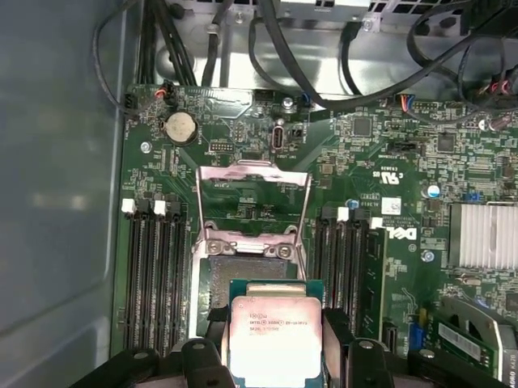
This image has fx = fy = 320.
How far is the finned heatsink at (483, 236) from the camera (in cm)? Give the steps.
True size: about 4.2 cm
Endpoints: (483, 267), (485, 204)
Size in the image = sqrt((485 - 483)^2 + (267 - 204)^2) = 63 px
Depth = focal length * true size / size in the image = 320 * 4.2 / 63 = 21.3 cm
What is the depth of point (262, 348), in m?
0.143
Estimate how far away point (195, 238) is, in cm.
21.8
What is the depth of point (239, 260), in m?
0.214
